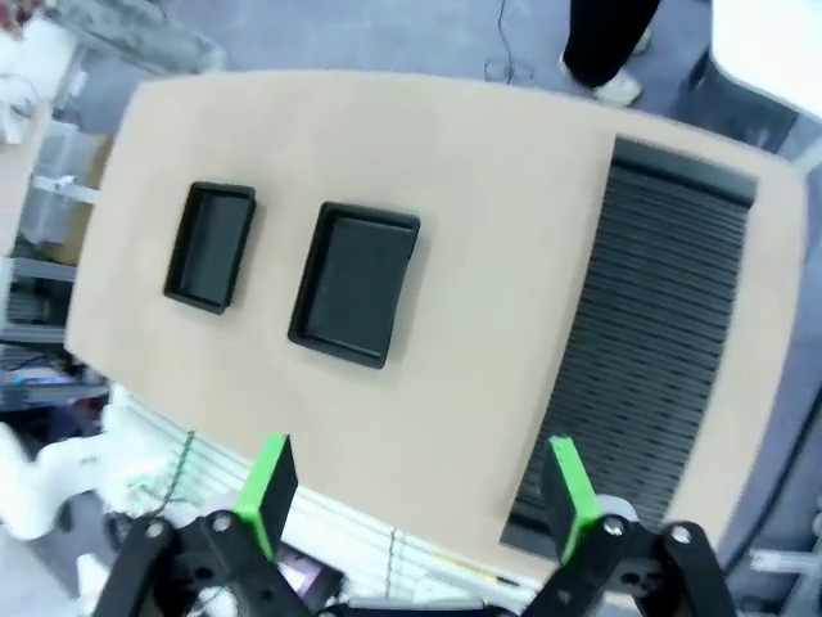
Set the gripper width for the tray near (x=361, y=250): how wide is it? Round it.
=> 13 centimetres
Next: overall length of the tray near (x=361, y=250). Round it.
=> 19 centimetres
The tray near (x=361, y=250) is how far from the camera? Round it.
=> 59 centimetres
